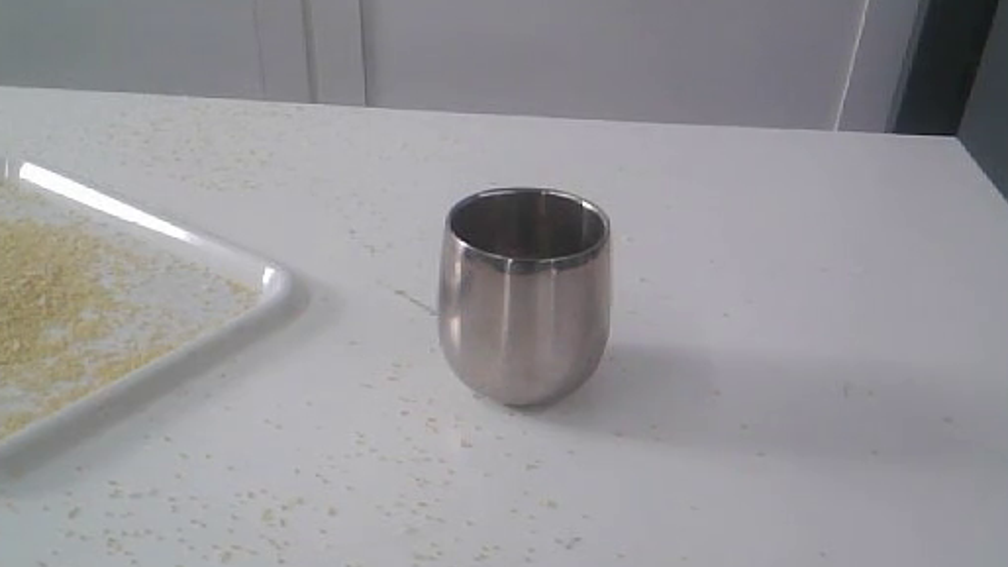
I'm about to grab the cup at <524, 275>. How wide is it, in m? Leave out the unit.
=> 0.075
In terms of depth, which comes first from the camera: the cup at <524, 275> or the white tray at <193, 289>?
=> cup
